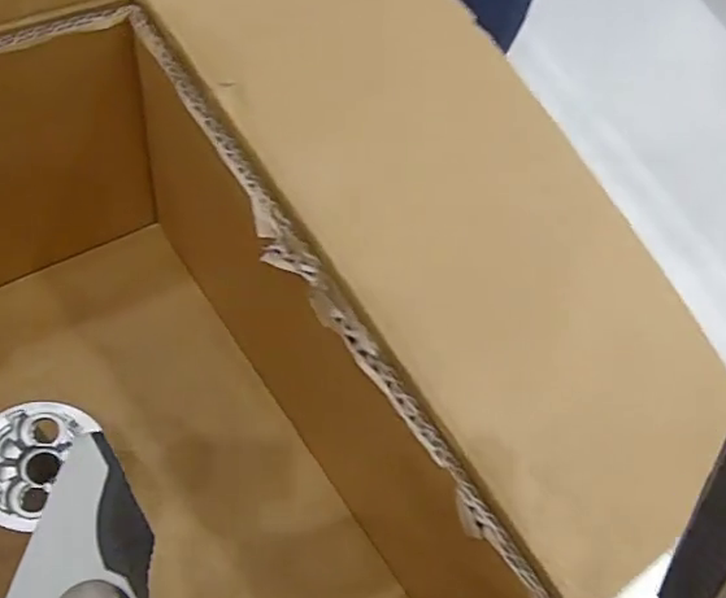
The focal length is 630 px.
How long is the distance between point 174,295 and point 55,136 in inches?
4.10

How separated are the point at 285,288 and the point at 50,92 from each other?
12.9 centimetres

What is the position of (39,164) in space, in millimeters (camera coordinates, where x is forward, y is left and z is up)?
(315, 149, 59)

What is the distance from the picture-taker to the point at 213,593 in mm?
314

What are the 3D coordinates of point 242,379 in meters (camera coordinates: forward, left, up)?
(0.363, 0.068, -0.050)

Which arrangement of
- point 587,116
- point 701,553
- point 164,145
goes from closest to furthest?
point 701,553
point 164,145
point 587,116

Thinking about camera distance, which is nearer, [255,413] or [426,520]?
[426,520]

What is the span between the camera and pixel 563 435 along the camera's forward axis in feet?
0.71

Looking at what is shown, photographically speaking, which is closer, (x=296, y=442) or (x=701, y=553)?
(x=701, y=553)

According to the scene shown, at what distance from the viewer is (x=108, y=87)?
303mm

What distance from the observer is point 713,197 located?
4.588ft

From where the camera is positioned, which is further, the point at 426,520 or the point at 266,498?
the point at 266,498

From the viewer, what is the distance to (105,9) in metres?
0.27

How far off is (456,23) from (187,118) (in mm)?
120

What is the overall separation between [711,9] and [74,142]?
1.92 metres

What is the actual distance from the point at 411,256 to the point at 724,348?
4.025ft

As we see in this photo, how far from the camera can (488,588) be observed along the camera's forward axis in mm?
231

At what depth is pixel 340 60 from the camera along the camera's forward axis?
10.46 inches

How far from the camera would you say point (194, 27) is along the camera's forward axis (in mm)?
264

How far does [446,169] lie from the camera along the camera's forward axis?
0.25 metres

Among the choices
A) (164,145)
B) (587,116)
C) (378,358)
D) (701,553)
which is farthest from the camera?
(587,116)

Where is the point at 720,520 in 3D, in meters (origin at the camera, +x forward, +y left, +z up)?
(0.084, -0.053, -0.034)

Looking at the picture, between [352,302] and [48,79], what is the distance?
6.41 inches
